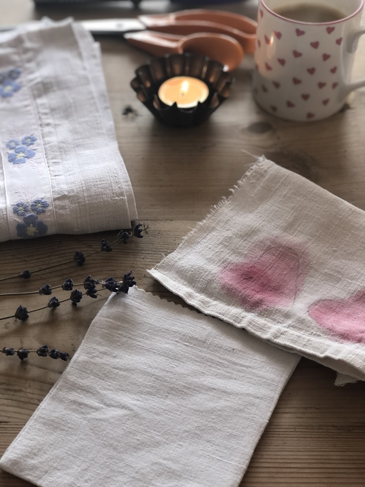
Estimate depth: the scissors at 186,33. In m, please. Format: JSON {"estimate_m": 0.666}
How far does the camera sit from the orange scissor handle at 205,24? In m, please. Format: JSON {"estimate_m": 0.659}
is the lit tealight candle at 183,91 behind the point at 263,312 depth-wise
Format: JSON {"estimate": true}
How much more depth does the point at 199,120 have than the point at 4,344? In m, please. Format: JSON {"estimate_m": 0.105}
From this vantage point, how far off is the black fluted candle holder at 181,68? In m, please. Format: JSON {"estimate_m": 0.635}
